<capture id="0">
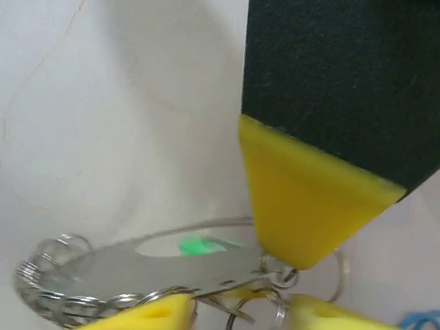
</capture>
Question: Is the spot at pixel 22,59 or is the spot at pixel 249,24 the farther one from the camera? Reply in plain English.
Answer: That's the spot at pixel 22,59.

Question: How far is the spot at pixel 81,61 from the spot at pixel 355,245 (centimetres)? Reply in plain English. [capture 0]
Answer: Estimated: 33.6 centimeters.

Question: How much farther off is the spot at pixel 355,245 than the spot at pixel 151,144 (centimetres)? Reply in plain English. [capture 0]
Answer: Around 12.7 centimeters, I think.

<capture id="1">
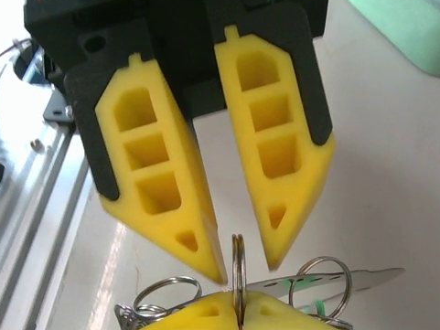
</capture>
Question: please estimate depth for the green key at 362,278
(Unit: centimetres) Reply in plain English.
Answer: 31.1 centimeters from the camera.

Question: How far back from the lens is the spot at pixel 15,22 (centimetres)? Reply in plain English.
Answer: 50.6 centimeters from the camera.

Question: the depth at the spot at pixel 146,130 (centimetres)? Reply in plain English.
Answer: I'd say 9.9 centimeters.

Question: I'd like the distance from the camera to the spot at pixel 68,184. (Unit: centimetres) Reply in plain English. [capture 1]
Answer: That's 37.2 centimeters.

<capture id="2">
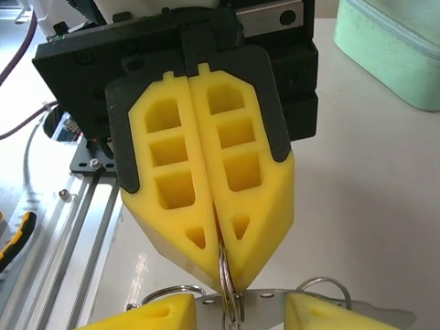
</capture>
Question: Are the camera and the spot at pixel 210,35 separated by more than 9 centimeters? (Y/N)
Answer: Y

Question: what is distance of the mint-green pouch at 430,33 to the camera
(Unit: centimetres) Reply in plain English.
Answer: About 42.5 centimeters.

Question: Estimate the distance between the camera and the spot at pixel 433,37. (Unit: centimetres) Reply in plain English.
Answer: 42.0 centimeters from the camera.

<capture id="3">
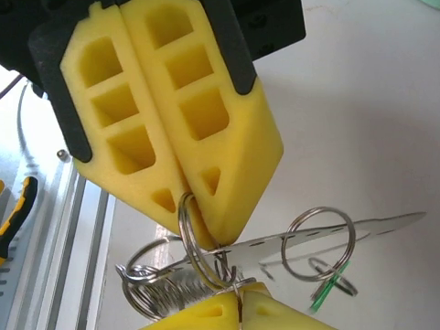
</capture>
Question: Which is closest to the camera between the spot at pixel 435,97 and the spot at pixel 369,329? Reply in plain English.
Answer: The spot at pixel 369,329.

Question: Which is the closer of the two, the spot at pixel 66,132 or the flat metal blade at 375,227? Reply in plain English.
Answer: That would be the spot at pixel 66,132.

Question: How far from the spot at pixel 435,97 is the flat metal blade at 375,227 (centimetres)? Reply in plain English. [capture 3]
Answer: 15.7 centimeters or so.

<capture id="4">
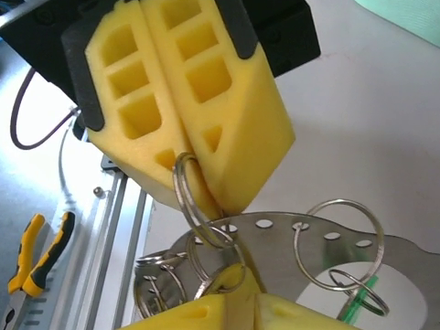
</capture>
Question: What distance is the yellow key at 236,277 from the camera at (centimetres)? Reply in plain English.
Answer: That's 9.5 centimeters.

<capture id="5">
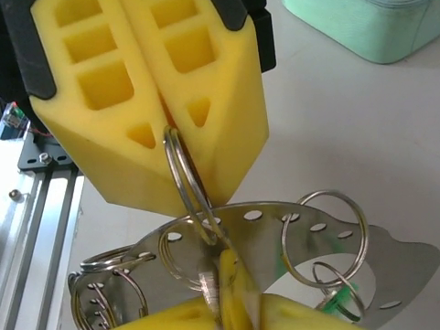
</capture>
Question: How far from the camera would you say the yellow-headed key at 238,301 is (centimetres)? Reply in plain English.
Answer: About 7.9 centimeters from the camera.

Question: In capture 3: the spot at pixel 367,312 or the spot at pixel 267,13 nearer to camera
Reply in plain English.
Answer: Going with the spot at pixel 267,13.

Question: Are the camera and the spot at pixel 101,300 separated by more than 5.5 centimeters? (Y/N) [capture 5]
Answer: Y

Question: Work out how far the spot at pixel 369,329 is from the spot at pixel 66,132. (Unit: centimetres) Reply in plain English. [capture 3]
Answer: The distance is about 27.1 centimeters.

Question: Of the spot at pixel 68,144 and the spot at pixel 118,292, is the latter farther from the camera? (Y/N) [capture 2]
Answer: N

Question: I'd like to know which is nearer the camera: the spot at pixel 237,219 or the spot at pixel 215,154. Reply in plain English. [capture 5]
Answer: The spot at pixel 215,154 is in front.

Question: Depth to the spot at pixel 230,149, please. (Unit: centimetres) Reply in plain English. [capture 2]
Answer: It's roughly 10.3 centimeters from the lens.

